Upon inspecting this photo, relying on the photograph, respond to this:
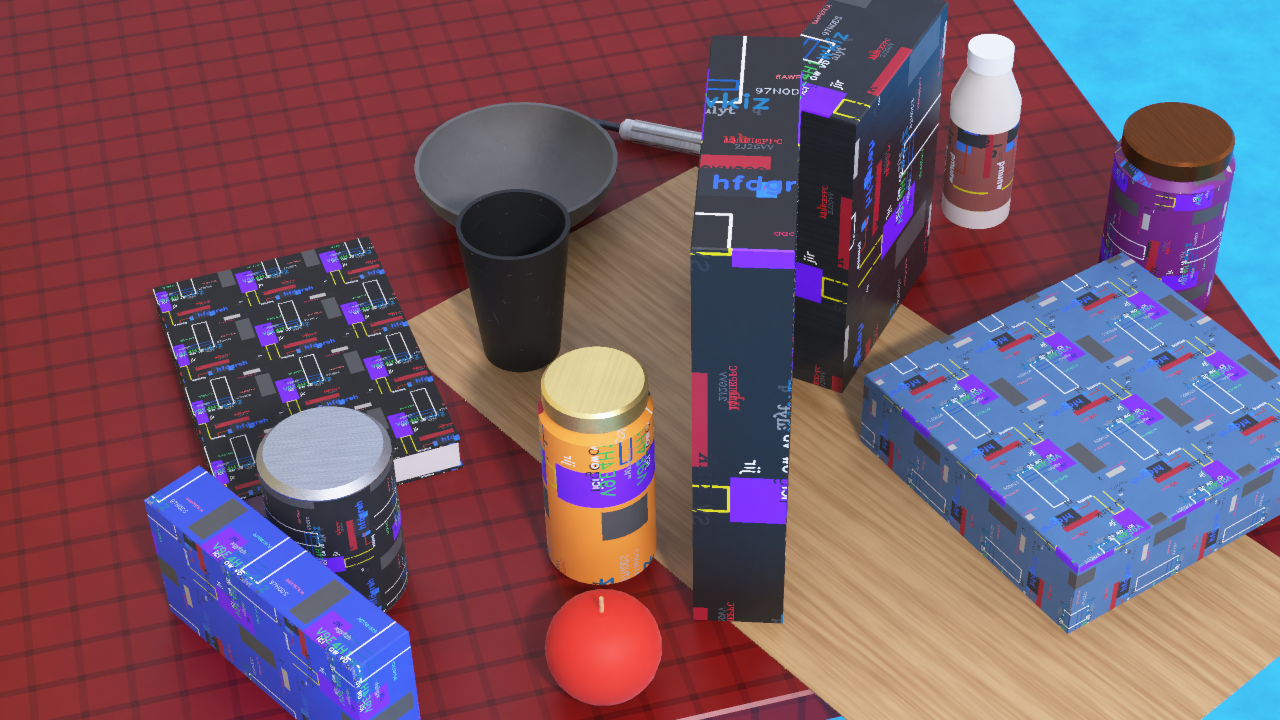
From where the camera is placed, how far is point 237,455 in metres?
1.328

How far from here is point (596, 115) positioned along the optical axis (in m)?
1.623

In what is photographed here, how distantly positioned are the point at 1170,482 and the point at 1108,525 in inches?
2.05

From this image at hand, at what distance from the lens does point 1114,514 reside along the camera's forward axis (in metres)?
1.229

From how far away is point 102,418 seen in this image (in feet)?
4.557

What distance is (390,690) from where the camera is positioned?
3.750ft

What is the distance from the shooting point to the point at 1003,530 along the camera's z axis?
4.109 ft

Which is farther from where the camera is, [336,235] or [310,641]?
[336,235]

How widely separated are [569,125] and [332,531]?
46.2 cm

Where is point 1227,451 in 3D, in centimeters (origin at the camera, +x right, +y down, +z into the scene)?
(33.7, 5.2, 126.4)

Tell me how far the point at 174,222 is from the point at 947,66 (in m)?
0.583

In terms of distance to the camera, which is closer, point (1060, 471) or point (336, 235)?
point (1060, 471)

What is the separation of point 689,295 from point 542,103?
19.9cm

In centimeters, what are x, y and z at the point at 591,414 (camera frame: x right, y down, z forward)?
(-2.6, 2.9, 118.2)

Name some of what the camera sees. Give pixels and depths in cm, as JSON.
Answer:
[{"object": "book", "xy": [302, 359], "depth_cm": 139.2}, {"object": "box", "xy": [277, 608], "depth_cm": 114.3}]

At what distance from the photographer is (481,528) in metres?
1.310

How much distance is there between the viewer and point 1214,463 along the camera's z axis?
125.7 centimetres

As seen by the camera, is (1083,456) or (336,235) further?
(336,235)
